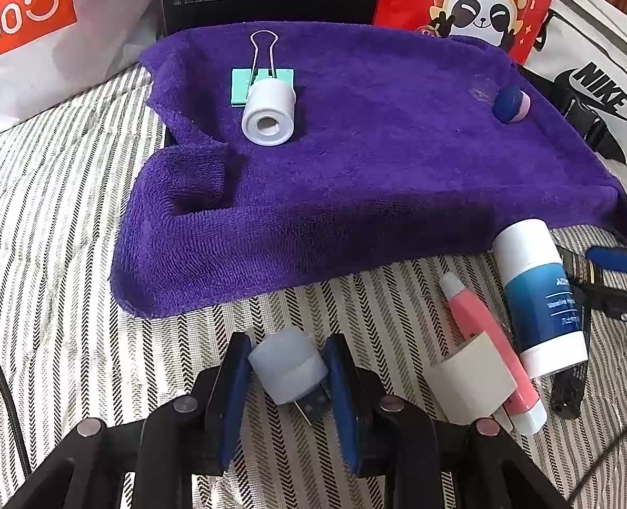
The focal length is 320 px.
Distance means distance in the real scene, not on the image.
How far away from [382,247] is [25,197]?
221 millimetres

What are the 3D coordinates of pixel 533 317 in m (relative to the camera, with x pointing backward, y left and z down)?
(-0.122, -0.102, 0.028)

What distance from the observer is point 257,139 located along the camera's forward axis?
17.2 centimetres

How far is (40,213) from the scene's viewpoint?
14.2 cm

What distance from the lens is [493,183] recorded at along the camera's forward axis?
0.191 m

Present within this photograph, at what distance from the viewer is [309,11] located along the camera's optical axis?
0.250 metres

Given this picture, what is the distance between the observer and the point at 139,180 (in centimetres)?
11.6

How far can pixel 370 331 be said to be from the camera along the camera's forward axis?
0.441ft

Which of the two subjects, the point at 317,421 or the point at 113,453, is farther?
the point at 317,421

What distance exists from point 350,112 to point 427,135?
0.183 feet

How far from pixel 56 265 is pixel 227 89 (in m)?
0.161

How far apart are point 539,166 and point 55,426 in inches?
14.13

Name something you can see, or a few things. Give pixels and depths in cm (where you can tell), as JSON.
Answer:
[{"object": "white roll", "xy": [269, 113], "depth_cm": 15.8}, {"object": "MINISO bag", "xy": [24, 6]}, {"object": "white block", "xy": [470, 382], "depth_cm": 10.2}, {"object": "teal binder clip", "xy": [261, 72], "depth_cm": 18.9}, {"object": "pink tube", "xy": [489, 327]}, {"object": "Nike bag", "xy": [609, 90]}]

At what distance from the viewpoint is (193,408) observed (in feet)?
0.245

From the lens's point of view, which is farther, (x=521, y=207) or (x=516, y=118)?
(x=516, y=118)

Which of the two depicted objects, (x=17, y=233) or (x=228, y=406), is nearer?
(x=228, y=406)

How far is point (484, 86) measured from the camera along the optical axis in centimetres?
27.2

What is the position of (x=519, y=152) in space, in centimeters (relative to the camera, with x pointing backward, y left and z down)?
(-22.0, -17.4, -8.5)
